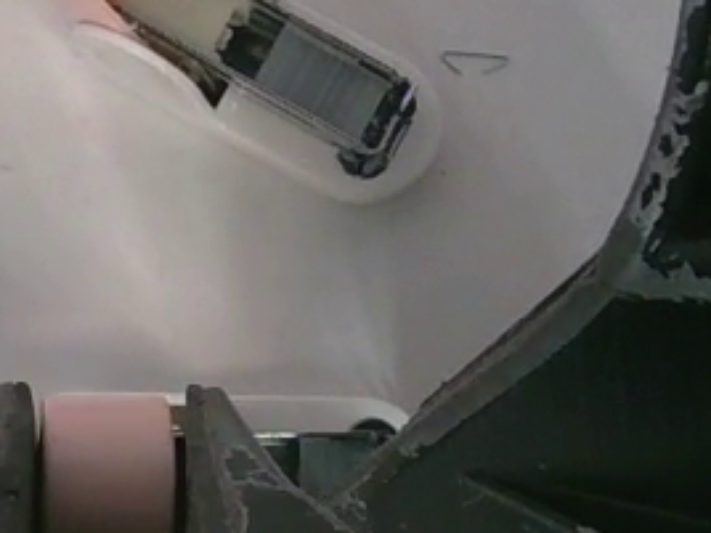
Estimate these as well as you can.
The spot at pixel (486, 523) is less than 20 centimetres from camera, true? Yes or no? yes
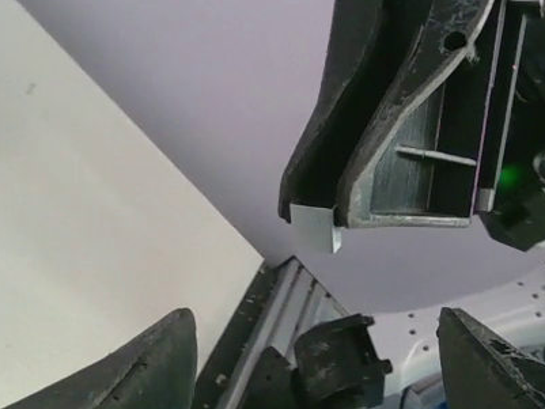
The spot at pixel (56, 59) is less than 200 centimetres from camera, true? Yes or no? yes
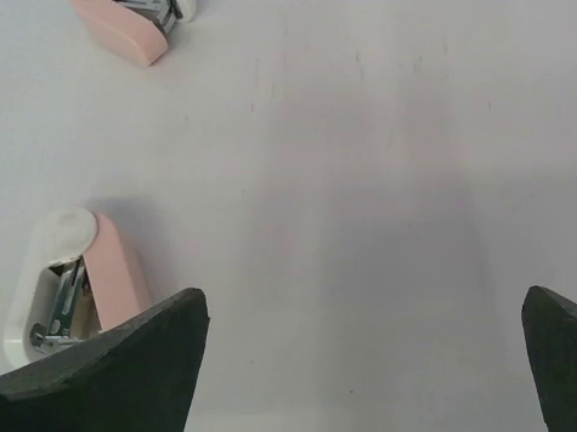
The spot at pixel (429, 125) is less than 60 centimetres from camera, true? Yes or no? yes
